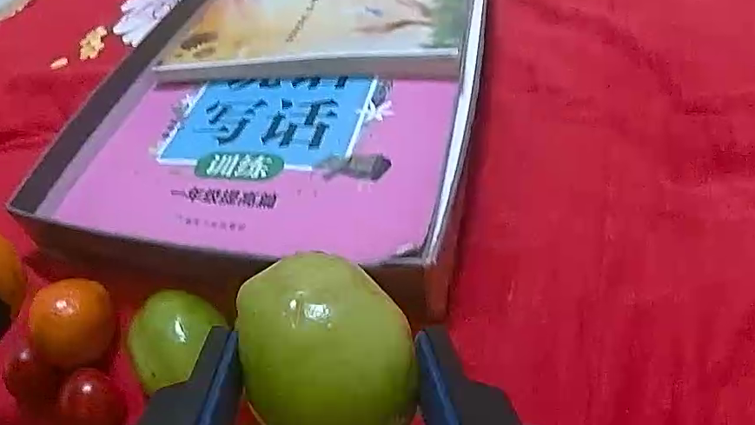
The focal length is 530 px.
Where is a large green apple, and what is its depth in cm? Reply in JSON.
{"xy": [329, 368], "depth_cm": 10.0}
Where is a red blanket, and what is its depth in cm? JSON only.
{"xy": [730, 251], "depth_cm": 17.2}
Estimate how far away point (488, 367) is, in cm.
17.3
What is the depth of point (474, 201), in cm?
22.3
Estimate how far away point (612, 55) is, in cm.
26.4
